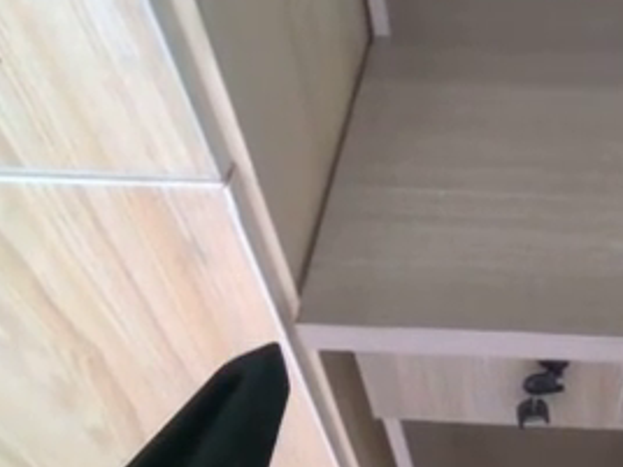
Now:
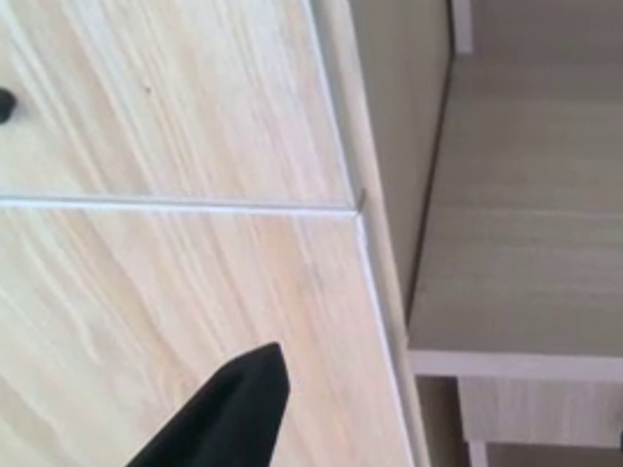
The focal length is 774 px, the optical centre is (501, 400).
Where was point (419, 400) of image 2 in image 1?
[326, 377]
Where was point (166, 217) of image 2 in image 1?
[41, 189]
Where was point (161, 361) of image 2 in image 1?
[64, 336]
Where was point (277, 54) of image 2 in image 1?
[117, 24]
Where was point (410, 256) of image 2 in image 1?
[307, 233]
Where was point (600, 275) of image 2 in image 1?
[494, 252]
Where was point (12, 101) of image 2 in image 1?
out of view
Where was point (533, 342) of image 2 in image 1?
[420, 317]
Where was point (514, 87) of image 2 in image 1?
[429, 69]
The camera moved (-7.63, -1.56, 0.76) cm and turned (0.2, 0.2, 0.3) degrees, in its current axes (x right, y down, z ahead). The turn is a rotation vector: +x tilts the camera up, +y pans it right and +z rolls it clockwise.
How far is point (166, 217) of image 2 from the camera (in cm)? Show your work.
In image 1: (41, 189)
Lens distortion: small
Corrected for the turn = (41, 189) rotated by (-0.2, -0.2, -0.3) degrees = (37, 194)
Shift in x = 37 - 166 = -129 px
Pixels from centre = 37 - 501 = -464 px
Depth = (focal length × move right - pixels from centre × move ahead) / shift = (774 × (-7.63) - (-464) × 0.76) / (-129) = (-5905.62 - (-352.64)) / (-129) = -5552.98 / (-129) = 43.0 cm
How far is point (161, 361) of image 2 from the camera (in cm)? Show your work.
In image 1: (64, 336)
Lens distortion: small
Corrected for the turn = (64, 336) rotated by (-0.2, -0.2, -0.3) degrees = (60, 341)
Shift in x = 60 - 161 = -101 px
Pixels from centre = 60 - 501 = -441 px
Depth = (focal length × move right - pixels from centre × move ahead) / shift = (774 × (-7.63) - (-441) × 0.76) / (-101) = (-5905.62 - (-335.16)) / (-101) = -5570.46 / (-101) = 55.2 cm
